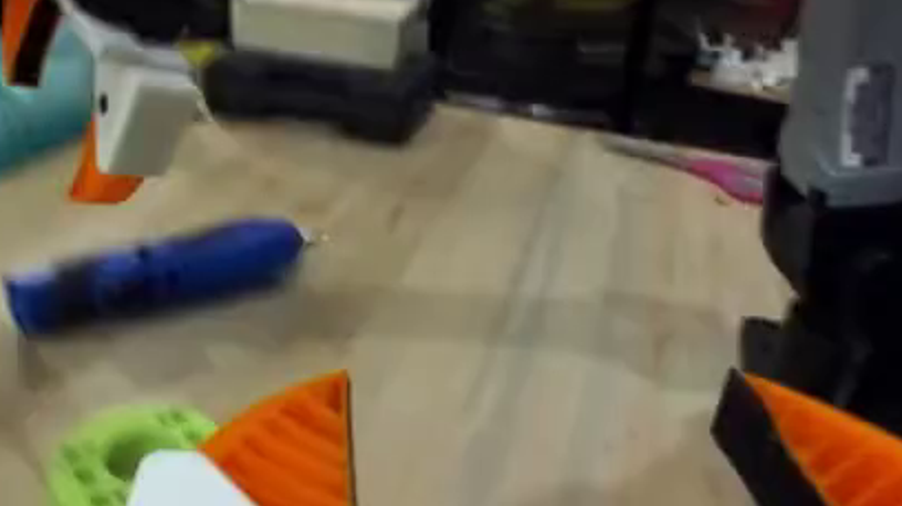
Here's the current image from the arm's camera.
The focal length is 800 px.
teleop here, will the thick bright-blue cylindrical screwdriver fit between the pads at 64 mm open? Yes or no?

Yes.

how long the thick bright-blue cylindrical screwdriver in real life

I'd say 203 mm.

